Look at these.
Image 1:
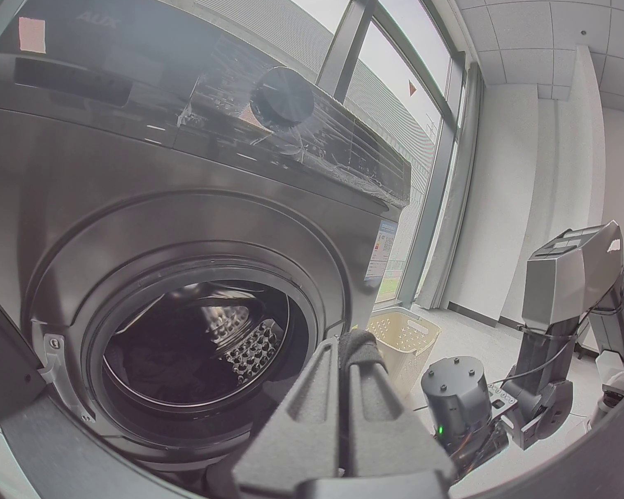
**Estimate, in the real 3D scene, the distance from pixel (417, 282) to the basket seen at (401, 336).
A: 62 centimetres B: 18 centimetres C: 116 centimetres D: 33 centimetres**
C

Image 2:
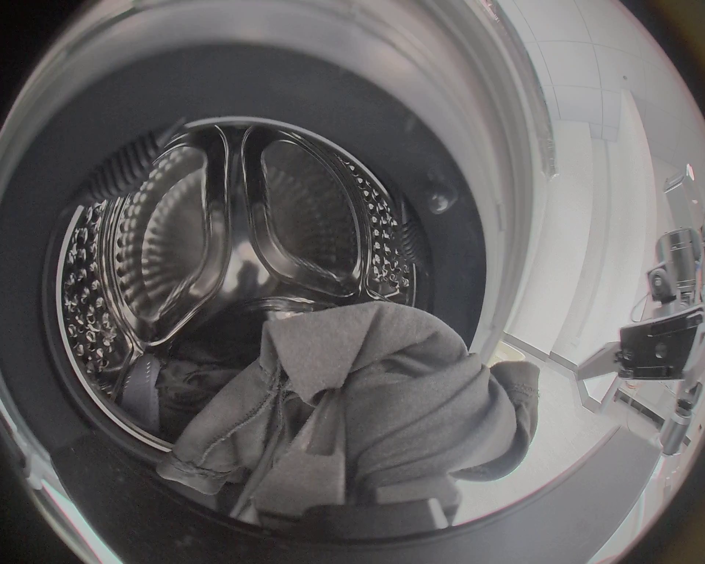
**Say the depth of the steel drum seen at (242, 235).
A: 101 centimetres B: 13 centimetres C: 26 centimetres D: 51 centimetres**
C

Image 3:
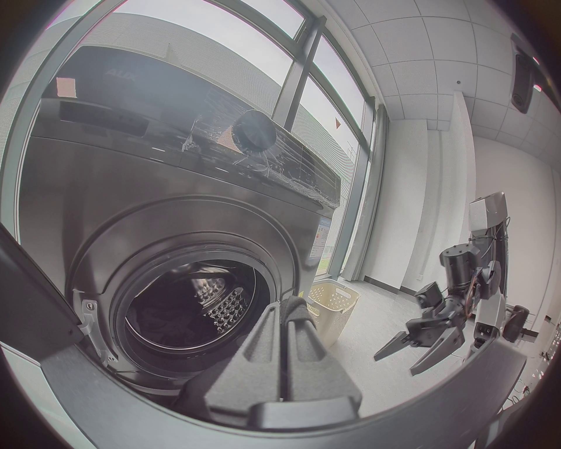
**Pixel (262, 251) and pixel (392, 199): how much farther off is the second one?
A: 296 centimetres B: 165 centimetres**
B

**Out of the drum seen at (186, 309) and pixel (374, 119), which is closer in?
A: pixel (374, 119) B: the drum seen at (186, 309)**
B

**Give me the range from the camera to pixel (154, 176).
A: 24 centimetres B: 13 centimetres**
B

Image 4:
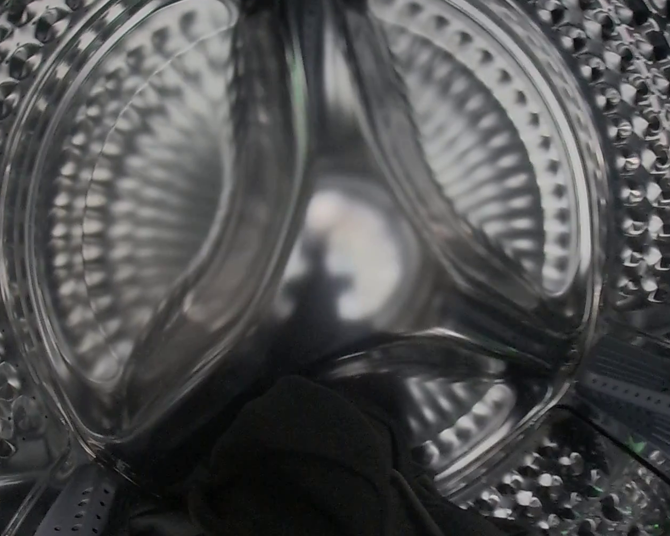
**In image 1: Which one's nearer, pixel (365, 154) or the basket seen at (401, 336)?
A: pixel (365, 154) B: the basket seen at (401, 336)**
A

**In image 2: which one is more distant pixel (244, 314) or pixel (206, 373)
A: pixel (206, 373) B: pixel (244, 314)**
B

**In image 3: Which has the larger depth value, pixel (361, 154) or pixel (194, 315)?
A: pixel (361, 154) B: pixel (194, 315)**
A

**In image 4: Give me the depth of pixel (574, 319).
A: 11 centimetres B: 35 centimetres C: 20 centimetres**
C

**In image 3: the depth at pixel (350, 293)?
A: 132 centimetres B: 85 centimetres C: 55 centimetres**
B

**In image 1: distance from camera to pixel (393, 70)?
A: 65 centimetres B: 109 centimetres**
B

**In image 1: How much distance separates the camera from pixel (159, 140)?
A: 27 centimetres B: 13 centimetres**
B

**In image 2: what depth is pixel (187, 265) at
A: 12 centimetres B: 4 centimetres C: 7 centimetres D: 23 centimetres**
D

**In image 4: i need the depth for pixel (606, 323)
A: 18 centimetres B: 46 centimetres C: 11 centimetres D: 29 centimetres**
A

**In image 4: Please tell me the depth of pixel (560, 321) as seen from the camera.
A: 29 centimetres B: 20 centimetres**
B

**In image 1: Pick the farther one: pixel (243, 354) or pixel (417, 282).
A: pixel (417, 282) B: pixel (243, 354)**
A

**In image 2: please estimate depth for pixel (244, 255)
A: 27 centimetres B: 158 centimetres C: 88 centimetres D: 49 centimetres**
A

